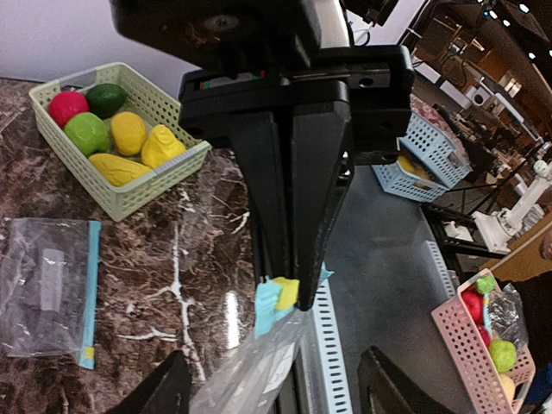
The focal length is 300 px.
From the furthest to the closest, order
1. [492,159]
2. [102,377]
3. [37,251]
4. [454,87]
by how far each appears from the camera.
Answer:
[492,159]
[454,87]
[37,251]
[102,377]

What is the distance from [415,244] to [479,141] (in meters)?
3.298

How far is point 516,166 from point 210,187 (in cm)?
477.5

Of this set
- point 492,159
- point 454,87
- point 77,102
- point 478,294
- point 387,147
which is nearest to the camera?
point 387,147

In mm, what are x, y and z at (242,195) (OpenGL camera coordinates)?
(-45, 23, -517)

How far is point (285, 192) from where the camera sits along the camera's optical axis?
112 millimetres

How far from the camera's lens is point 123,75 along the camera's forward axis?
50.3 centimetres

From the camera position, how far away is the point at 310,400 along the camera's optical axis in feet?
1.083

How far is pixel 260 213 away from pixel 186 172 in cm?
39.0

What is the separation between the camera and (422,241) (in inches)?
25.66

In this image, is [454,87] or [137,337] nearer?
[137,337]

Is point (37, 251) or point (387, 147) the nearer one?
point (387, 147)

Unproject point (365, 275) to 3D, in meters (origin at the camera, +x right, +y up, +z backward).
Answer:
(0.174, -0.121, -0.507)

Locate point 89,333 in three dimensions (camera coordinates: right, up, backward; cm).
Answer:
(-20.7, -14.4, -27.7)

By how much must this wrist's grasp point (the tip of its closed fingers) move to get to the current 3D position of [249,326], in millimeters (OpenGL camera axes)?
(-27, -102, -279)

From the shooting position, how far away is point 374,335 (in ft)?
1.419

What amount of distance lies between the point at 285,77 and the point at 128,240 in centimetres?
34.9

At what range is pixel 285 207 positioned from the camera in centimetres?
10.9

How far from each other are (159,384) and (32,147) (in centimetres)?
51.9

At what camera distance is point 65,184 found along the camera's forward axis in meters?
0.384

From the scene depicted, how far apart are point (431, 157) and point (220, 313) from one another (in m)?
0.558

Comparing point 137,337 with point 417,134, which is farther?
point 417,134

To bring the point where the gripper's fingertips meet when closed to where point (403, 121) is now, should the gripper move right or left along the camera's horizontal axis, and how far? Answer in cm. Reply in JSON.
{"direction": "right", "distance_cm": 5.7}

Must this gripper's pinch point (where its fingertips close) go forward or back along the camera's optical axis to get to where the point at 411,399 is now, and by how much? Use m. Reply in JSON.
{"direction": "back", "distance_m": 0.035}

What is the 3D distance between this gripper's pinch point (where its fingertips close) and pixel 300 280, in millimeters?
33

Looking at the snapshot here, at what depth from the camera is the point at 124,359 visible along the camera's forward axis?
28.2cm

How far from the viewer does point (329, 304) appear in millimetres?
441
